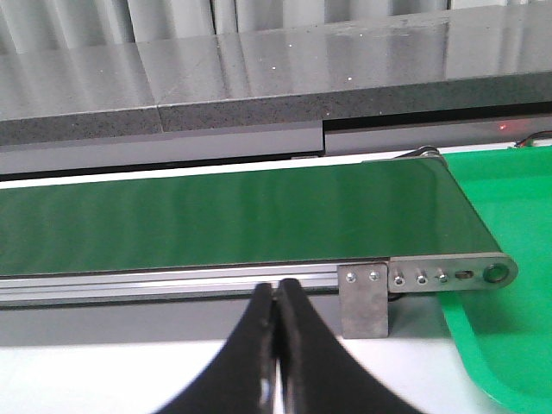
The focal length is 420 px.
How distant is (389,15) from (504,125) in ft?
2.11

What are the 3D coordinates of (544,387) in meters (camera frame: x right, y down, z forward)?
(0.170, 0.119, 0.267)

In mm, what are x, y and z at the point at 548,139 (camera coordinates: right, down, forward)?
(362, -76, 564)

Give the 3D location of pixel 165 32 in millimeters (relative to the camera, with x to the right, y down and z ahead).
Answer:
(-296, -452, 1173)

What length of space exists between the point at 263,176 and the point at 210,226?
0.09 m

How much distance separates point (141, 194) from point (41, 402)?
185 mm

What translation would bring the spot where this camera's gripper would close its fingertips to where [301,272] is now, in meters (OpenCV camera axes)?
(0.017, 0.020, 0.179)

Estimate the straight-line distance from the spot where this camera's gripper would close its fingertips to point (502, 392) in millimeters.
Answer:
188

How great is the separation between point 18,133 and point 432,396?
0.61 meters

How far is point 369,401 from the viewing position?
0.06 metres

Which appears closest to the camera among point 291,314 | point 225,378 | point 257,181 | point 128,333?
point 225,378

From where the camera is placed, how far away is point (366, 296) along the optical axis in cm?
29.9

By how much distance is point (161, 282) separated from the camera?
0.31m

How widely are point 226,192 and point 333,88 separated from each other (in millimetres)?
251

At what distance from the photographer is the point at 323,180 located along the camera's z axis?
1.293 ft

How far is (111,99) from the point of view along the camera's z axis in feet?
2.07

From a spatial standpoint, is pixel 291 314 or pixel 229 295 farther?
pixel 229 295

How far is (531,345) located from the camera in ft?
0.96

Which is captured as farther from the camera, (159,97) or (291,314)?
(159,97)

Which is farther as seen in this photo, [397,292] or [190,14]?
[190,14]

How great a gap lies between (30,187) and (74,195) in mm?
65

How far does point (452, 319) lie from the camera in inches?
11.32

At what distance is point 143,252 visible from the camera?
324 mm

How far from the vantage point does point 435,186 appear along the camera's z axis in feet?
1.19

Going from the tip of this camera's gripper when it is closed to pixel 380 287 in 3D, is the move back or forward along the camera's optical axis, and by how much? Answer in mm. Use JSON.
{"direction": "forward", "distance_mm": 178}

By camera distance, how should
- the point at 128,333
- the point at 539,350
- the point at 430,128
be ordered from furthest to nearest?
1. the point at 430,128
2. the point at 128,333
3. the point at 539,350

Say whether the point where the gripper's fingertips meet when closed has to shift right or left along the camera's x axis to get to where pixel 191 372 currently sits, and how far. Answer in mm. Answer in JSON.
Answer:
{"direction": "left", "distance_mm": 62}
